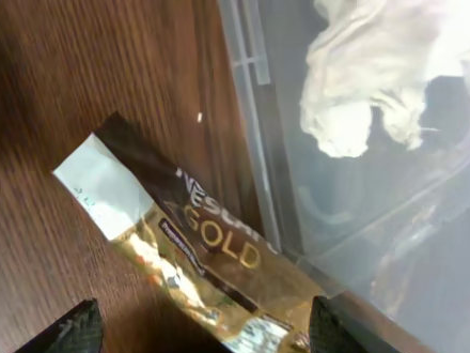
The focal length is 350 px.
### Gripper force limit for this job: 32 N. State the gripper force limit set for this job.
The gripper force limit is 32 N.

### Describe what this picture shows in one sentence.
A brown and gold packet with the word "GOLD" on it lies on a dark wood-grain surface beside a translucent plastic container with something white and crumpled in it, with dark gripper tips at the bottom edge.

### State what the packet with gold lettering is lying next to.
It is lying next to a translucent plastic container.

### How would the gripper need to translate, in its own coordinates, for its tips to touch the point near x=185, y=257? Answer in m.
left: 0.006, up: 0.008, forward: 0.016

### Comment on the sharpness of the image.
Somewhat soft and blurry.

